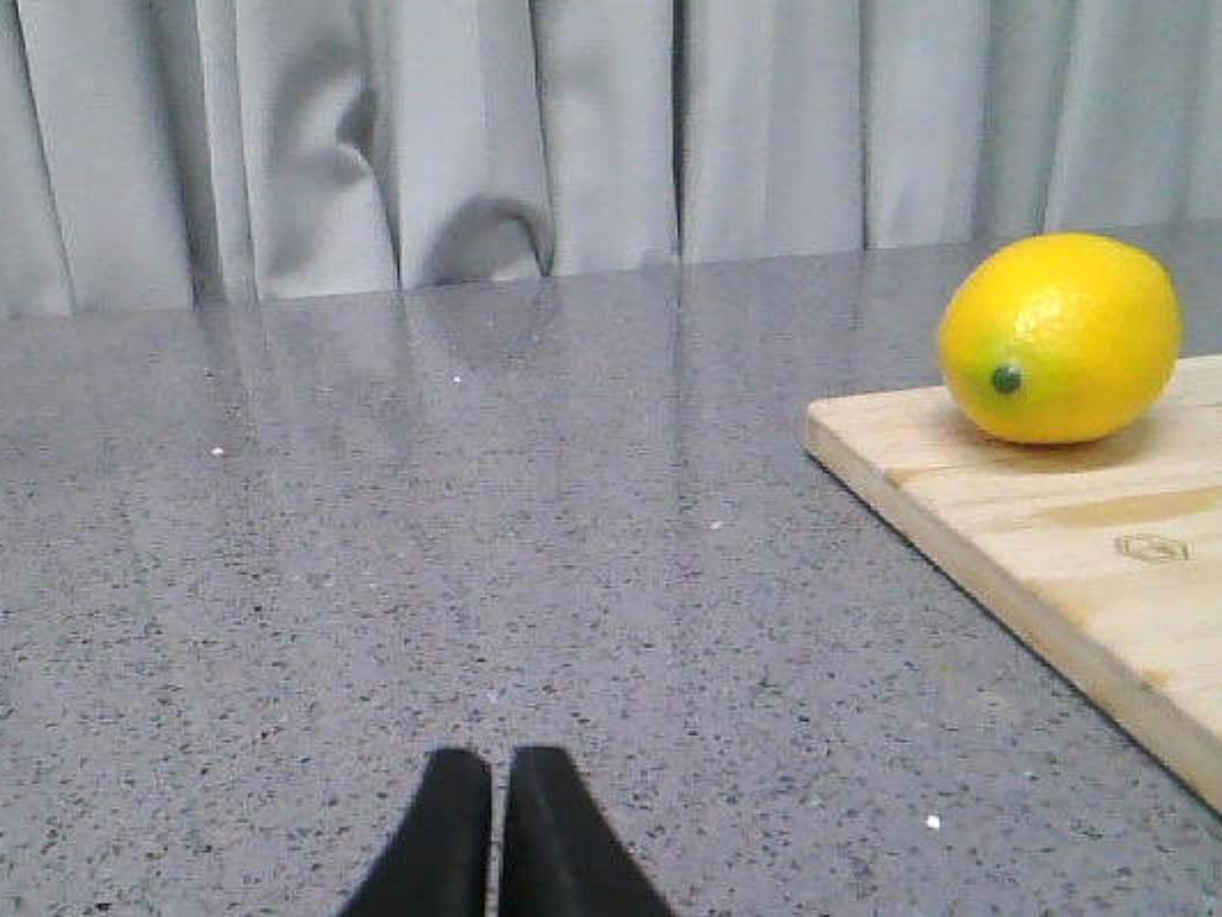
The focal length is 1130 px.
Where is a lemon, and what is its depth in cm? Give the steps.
Pixel: (1062, 332)
Edges: (1058, 233), (1058, 442)
Size in pixels = 442 - 233 = 209 px
Real size ≈ 6.5 cm
Depth = focal length · real size / size in pixels = 1130 · 6.5 / 209 = 35.1 cm
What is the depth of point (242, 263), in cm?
70.9
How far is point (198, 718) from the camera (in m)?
0.291
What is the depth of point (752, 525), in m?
0.372
